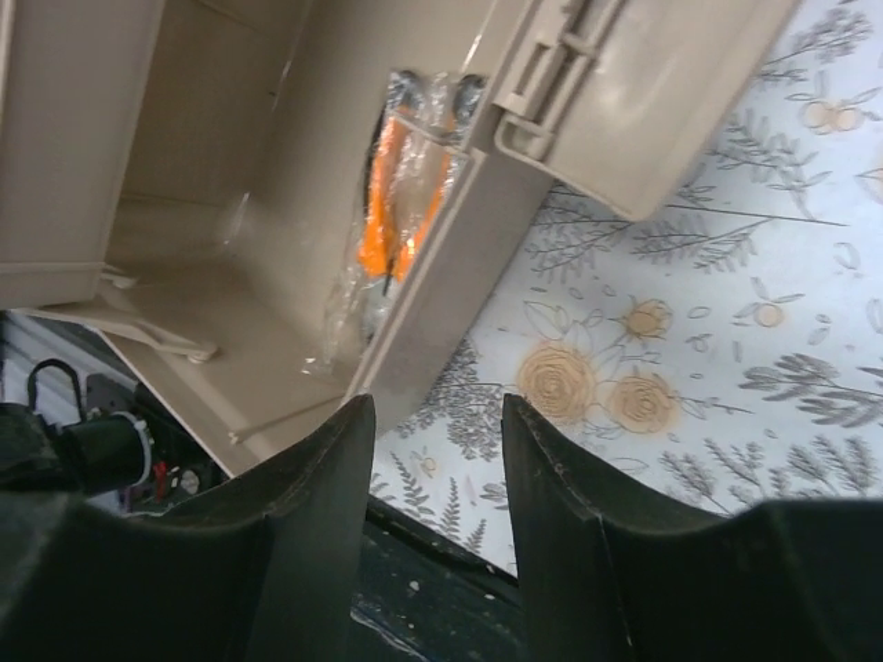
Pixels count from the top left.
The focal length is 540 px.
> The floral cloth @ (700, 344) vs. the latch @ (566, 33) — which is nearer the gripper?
latch
